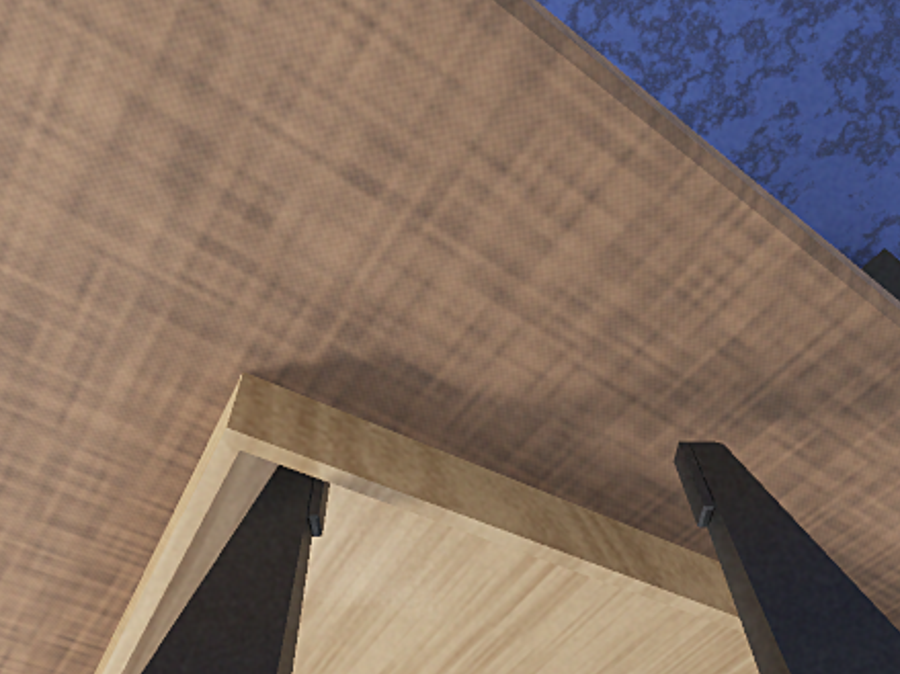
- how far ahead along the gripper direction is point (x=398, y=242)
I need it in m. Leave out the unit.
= 0.008
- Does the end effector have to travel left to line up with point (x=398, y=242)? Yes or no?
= yes
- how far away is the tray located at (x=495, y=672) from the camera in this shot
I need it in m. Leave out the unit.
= 0.175
